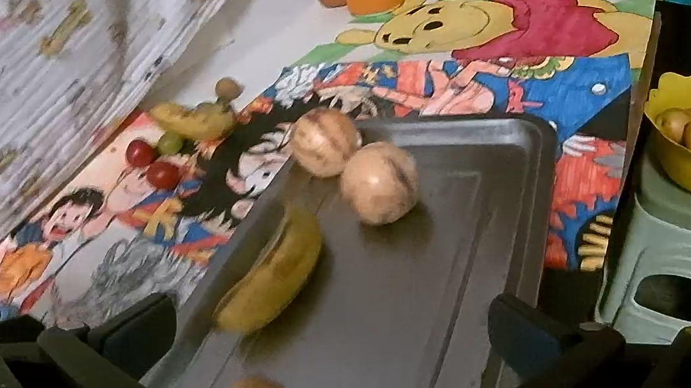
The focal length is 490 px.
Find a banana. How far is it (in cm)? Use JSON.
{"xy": [284, 265], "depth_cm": 27.6}
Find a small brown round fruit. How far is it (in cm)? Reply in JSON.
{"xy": [378, 181], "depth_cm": 28.9}
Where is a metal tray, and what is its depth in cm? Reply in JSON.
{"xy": [382, 341], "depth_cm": 24.5}
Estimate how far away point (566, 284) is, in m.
0.228
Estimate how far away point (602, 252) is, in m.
0.236
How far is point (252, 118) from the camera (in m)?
0.486
